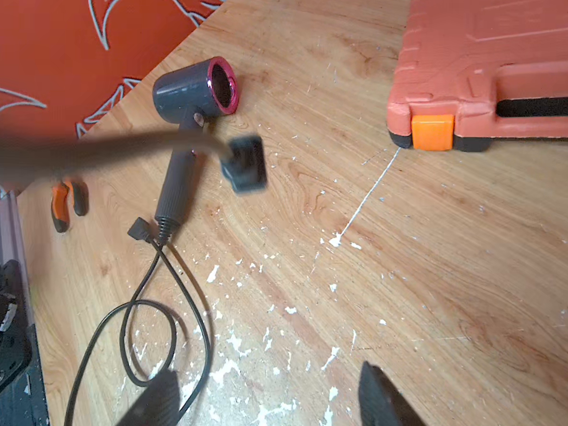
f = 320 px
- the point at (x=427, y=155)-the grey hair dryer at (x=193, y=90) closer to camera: the point at (x=427, y=155)
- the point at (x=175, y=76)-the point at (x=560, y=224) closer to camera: the point at (x=560, y=224)
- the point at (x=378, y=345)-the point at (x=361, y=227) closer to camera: the point at (x=378, y=345)
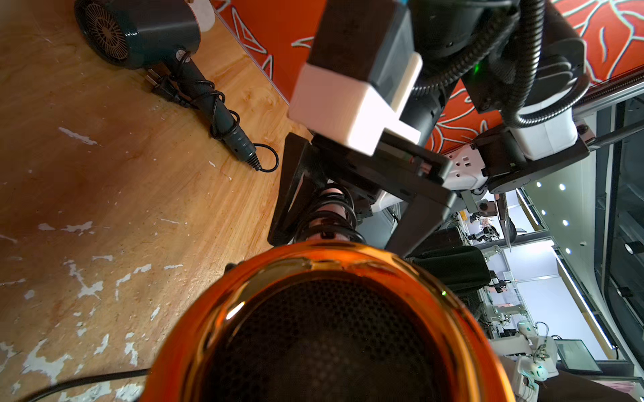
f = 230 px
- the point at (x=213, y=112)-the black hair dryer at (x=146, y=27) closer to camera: the black hair dryer at (x=146, y=27)
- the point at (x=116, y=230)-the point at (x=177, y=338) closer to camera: the point at (x=177, y=338)
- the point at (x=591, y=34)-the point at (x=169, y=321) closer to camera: the point at (x=169, y=321)
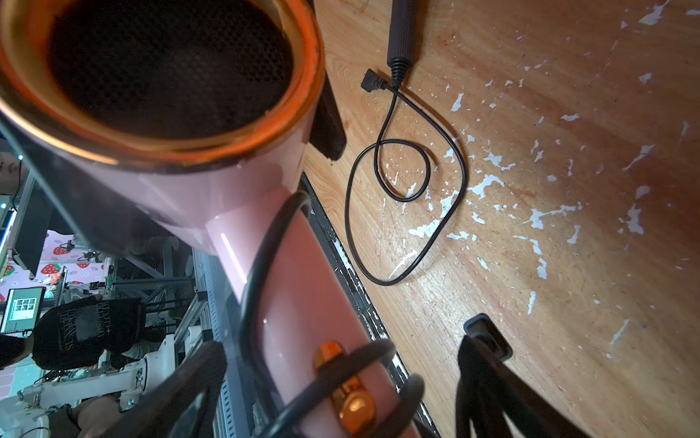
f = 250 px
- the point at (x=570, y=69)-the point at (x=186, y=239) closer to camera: the point at (x=186, y=239)
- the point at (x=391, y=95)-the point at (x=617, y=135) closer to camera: the point at (x=617, y=135)
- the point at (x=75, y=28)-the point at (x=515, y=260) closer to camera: the point at (x=75, y=28)
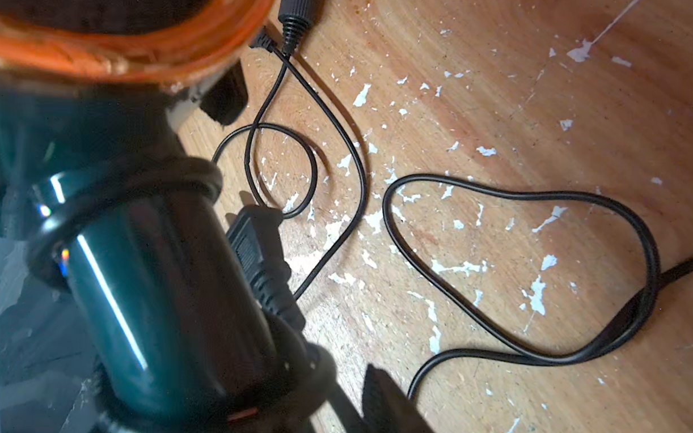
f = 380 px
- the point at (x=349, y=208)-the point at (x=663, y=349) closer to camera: the point at (x=663, y=349)
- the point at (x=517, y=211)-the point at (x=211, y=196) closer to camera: the point at (x=211, y=196)
